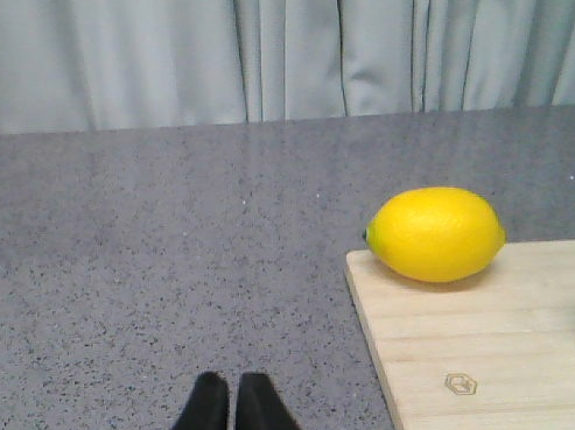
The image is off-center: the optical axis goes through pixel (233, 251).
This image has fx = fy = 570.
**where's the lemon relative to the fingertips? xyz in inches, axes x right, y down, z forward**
5.1, -1.7, 10.0

